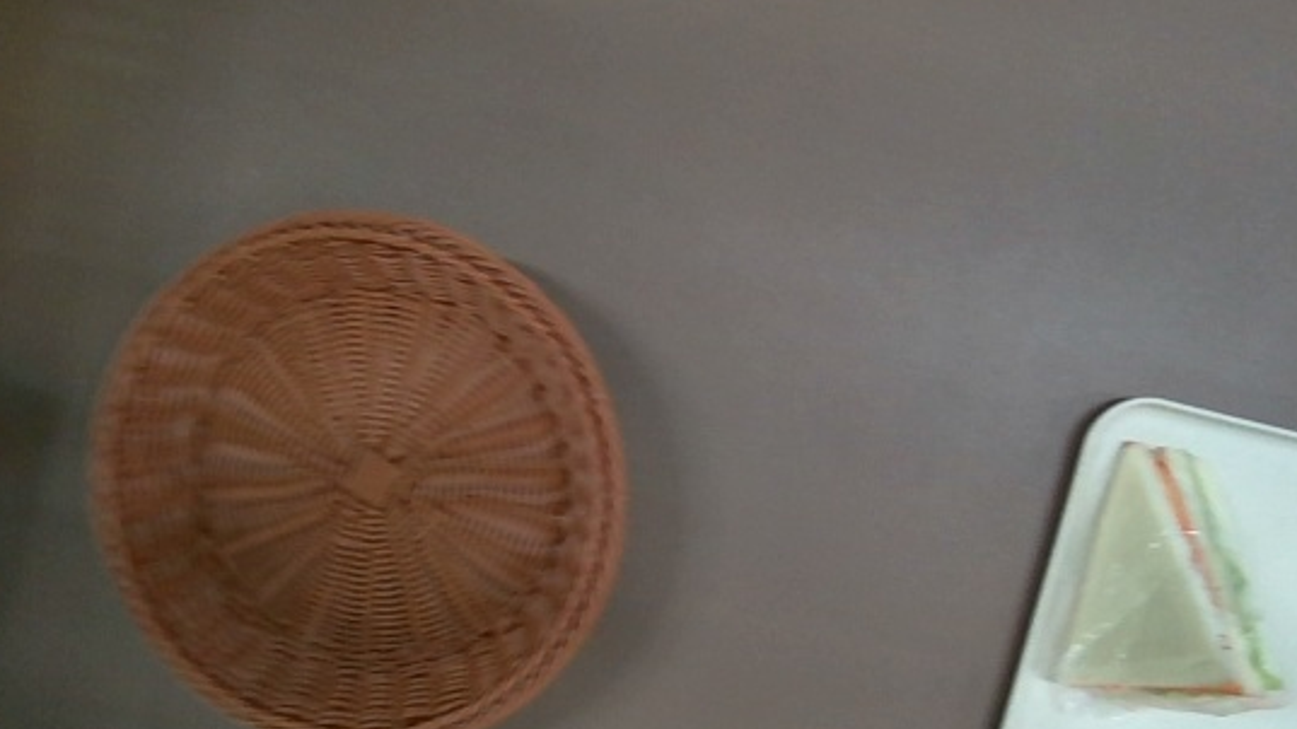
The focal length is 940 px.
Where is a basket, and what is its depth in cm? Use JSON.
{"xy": [358, 462], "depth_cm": 53.7}
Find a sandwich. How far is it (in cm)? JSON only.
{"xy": [1162, 623], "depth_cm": 47.6}
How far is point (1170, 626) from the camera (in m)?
0.469
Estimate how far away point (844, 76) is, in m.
0.521
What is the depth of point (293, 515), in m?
0.543
